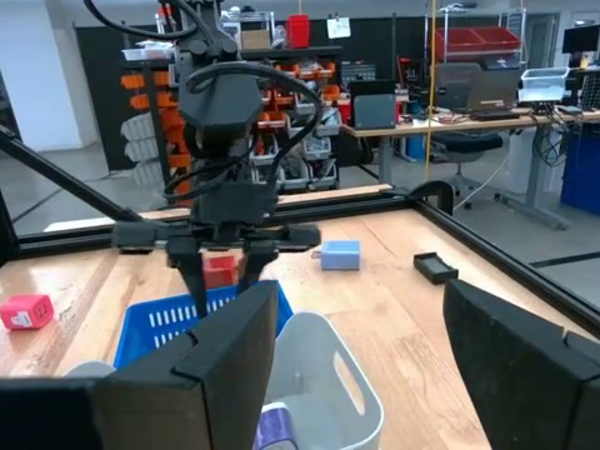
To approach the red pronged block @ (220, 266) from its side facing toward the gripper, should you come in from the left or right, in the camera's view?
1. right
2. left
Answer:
1
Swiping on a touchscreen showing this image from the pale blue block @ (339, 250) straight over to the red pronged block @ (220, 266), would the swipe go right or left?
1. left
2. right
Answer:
1
